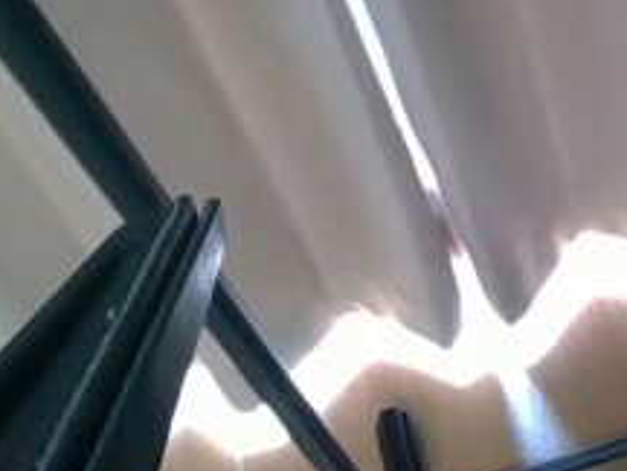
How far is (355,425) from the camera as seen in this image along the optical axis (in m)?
0.84

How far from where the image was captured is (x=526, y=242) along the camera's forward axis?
750 mm

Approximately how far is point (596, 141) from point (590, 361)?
21.4cm

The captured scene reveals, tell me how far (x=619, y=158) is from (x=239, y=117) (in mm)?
288

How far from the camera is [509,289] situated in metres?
0.77

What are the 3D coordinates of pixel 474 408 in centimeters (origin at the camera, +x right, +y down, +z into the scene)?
(14.5, 15.2, 80.8)

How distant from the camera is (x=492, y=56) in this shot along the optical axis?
2.043ft

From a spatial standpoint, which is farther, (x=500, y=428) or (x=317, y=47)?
(x=500, y=428)

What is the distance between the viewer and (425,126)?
637 millimetres

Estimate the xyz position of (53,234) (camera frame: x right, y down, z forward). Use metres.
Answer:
(-0.177, 0.000, 0.709)

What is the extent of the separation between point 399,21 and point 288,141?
0.12 meters

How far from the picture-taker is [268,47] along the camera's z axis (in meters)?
0.59

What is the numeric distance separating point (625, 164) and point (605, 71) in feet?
0.32

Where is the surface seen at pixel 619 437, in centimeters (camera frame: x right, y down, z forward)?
(25.5, 16.7, 73.9)

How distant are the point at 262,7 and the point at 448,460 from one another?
41.9cm

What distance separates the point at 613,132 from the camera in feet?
2.22

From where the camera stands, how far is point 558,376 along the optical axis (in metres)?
0.80

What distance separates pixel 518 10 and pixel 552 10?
2.3 cm

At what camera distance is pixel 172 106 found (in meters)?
0.63
